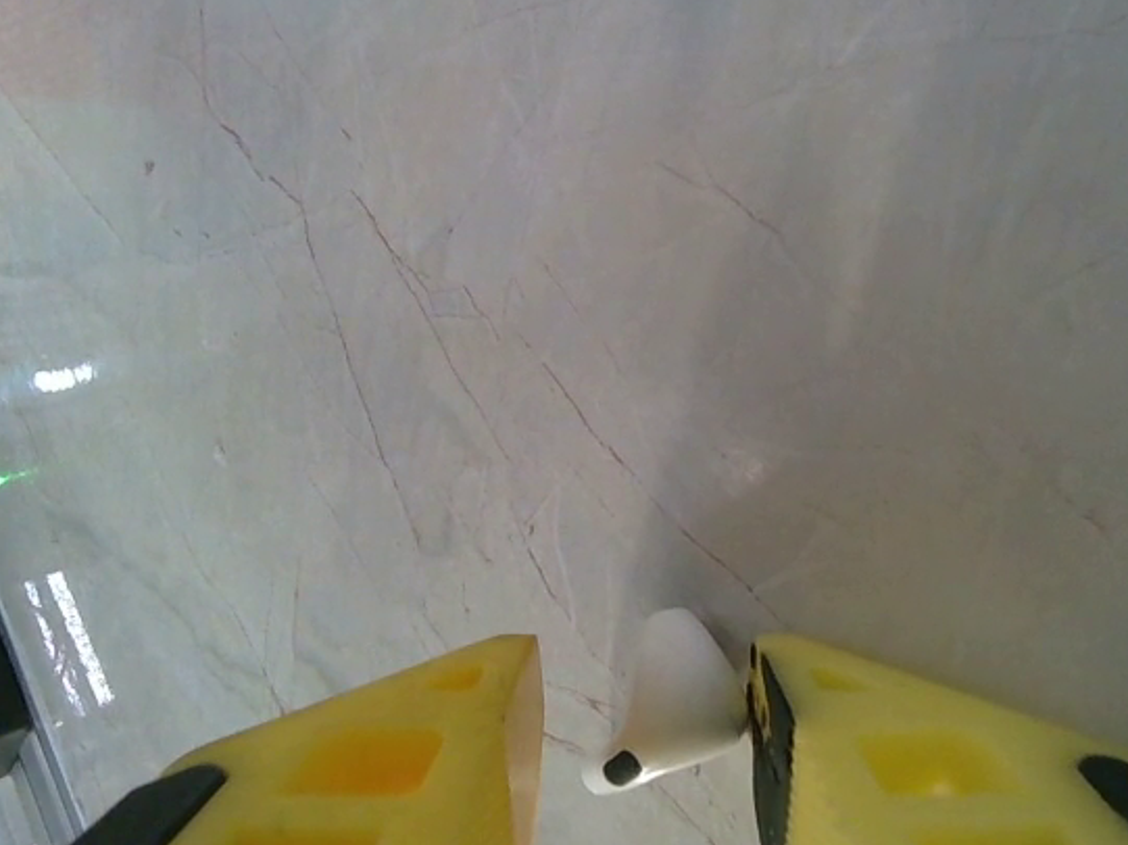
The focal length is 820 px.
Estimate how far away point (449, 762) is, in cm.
6.5
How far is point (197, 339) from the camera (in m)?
0.165
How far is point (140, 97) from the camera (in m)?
0.164
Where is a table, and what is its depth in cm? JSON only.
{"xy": [601, 180], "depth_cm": 9.7}
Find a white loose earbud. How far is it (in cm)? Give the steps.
Position in the image: (680, 685)
Edges: (629, 696), (737, 741)
Apparent span = √((737 − 629)² + (741 − 696)²) = 117 px
Real span ≈ 1.3 cm
Depth = focal length × real span ÷ apparent span = 820 × 1.3 ÷ 117 = 9.1 cm
